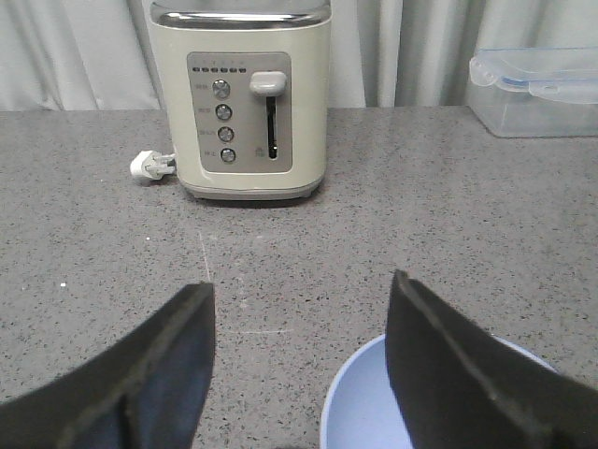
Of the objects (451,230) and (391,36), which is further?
(391,36)

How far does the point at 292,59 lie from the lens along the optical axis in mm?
366

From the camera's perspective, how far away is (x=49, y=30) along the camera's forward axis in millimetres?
600

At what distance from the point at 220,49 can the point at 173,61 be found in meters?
0.042

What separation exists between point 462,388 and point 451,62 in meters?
0.650

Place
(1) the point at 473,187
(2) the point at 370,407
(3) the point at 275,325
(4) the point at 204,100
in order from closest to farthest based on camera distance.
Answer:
(2) the point at 370,407, (3) the point at 275,325, (4) the point at 204,100, (1) the point at 473,187

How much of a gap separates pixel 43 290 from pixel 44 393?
340 millimetres

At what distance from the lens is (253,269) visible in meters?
0.381

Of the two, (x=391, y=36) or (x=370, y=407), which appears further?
(x=391, y=36)

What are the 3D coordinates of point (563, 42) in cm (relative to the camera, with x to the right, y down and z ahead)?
(36.7, -22.4, 64.3)

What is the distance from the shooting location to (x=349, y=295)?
1.171ft

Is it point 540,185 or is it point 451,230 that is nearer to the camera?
point 451,230

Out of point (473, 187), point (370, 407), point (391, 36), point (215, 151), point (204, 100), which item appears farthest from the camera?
point (391, 36)

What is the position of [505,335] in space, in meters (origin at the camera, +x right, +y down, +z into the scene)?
(0.144, 0.092, 0.325)

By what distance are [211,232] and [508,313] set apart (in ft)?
0.838

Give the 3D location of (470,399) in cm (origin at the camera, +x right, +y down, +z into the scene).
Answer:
(2.8, 3.2, 7.6)

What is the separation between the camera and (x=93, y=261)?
1.283ft

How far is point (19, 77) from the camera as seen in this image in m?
0.631

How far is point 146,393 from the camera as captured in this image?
0.074 metres

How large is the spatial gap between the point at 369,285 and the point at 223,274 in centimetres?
11.9

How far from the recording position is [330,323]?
335 mm

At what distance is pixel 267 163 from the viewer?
16.43 inches

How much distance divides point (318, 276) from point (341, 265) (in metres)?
0.024
